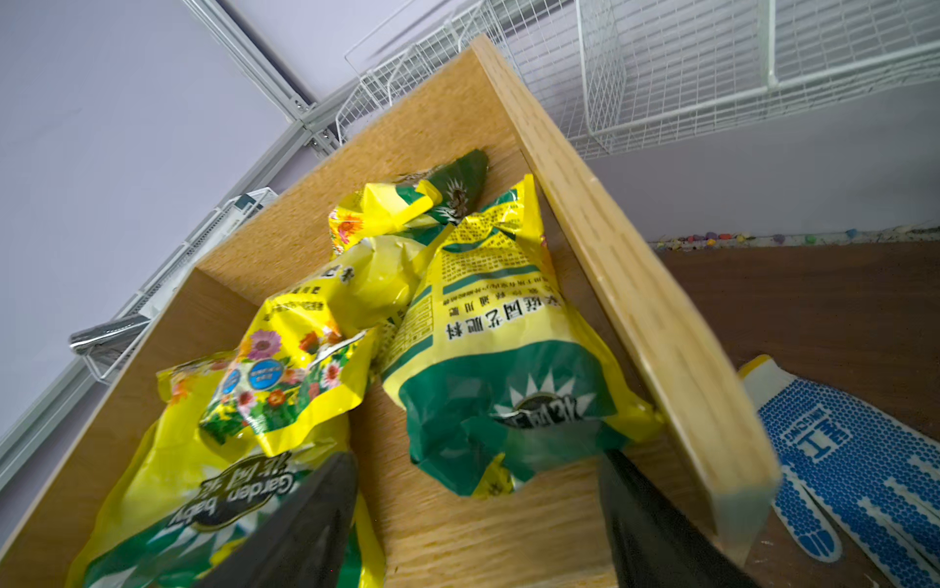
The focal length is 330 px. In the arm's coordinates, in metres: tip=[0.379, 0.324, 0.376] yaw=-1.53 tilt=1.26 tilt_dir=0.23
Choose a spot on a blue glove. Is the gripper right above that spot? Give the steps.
Blue glove: at (859, 466)
Going straight down, the gripper lands at: (532, 508)
Error right in the image ≈ 0.193 m
Error up in the image ≈ 0.066 m
Image right, in the arm's axes = (cos(yaw), sin(yaw)) = (cos(-1.53), sin(-1.53)) = (0.041, -0.999)
Image up, in the arm's axes = (-sin(yaw), cos(yaw)) = (0.999, 0.041)
Move = error right · image right + error up · image up = 0.193 · (0.041, -0.999) + 0.066 · (0.999, 0.041) = (0.074, -0.190) m
New position = tip + move = (0.379, 0.324) + (0.074, -0.190) = (0.453, 0.134) m
Length of the move = √(0.074² + (-0.190)²) = 0.204 m
Lined up (within 0.02 m)? 0.204 ≥ 0.02, so no
